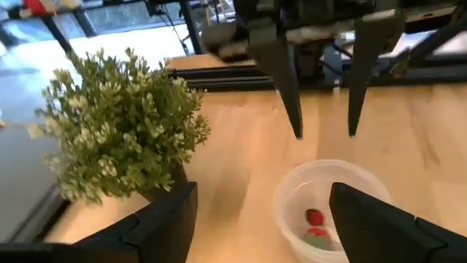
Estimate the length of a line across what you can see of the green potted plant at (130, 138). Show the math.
Actual size ≈ 14.9 cm
Edges: (45, 100), (184, 163)
Size in pixels = sqrt((184 - 45)^2 + (163 - 100)^2) = 153 px
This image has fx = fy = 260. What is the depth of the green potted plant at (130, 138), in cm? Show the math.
Distance from the camera = focal length * actual size / size in pixels = 260 * 14.9 / 153 = 25.3 cm
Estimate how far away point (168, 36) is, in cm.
303.4
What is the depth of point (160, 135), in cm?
26.5
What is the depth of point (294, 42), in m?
0.214
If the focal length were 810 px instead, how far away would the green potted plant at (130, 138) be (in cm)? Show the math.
Distance from the camera = focal length * actual size / size in pixels = 810 * 14.9 / 153 = 78.9 cm
